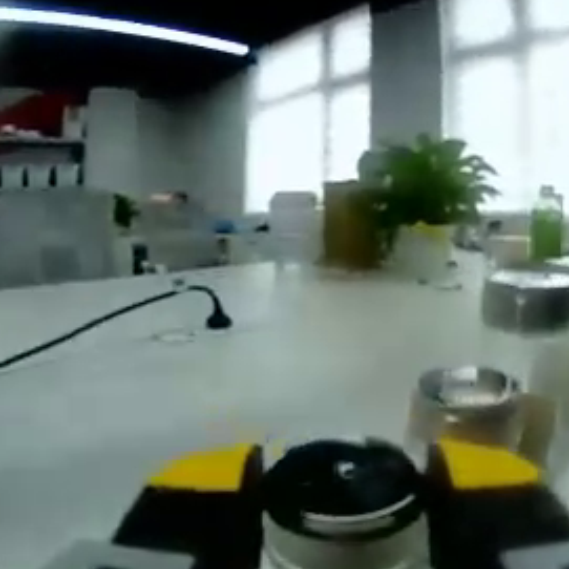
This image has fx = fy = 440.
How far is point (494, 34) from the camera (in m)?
2.561
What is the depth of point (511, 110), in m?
2.552
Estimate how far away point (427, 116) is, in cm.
298.7
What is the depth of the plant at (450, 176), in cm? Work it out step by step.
True size ~ 31.1 cm
Edges: (375, 196), (491, 166)
Size in pixels = sqrt((491 - 375)**2 + (196 - 166)**2) = 120 px
Depth = focal length * true size / size in pixels = 440 * 31.1 / 120 = 114.0 cm
